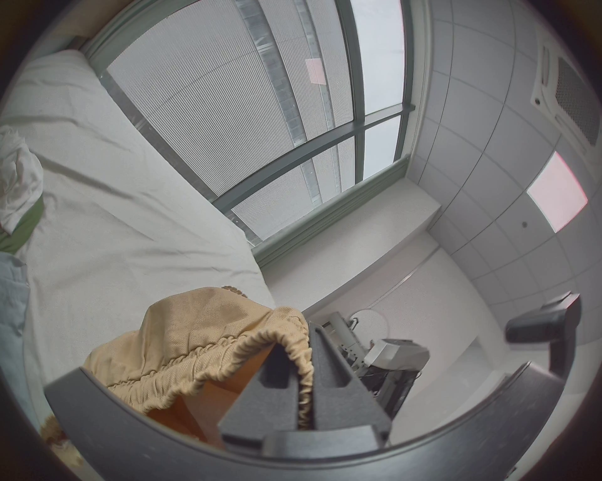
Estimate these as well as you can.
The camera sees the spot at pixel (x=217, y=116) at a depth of 0.85 meters.
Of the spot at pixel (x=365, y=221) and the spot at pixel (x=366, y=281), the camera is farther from the spot at pixel (x=366, y=281).
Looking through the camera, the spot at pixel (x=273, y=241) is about 1.90 meters away.
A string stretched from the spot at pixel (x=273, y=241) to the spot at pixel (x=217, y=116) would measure 1.37 meters.
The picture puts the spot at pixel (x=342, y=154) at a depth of 1.64 meters.
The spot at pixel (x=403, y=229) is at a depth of 2.05 meters.
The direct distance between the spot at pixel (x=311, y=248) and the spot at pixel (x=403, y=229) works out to 1.33 meters.
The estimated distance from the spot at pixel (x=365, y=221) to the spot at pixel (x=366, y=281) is 1.02 meters.
